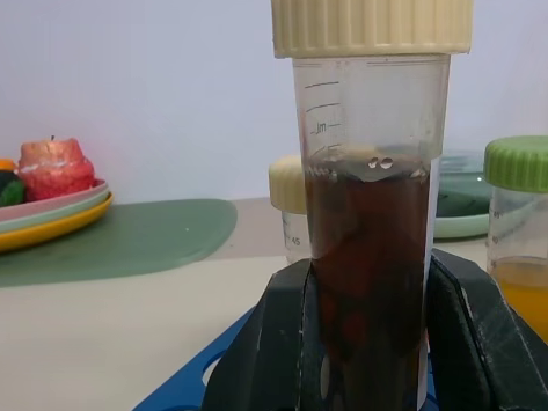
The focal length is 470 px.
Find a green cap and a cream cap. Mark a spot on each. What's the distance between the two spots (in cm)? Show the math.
Green cap: at (521, 163), depth ≈ 13.4 cm
Cream cap: at (393, 8), depth ≈ 6.7 cm
Gap across the image ≈ 4.9 cm
Depth gap = 13.4 - 6.7 = 6.7 cm
Total distance = √(gap across the image² + depth gap²) = √(4.9² + 6.7²) = 8.3 cm
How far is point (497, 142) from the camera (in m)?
0.14
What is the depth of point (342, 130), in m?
0.08
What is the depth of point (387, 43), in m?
0.07
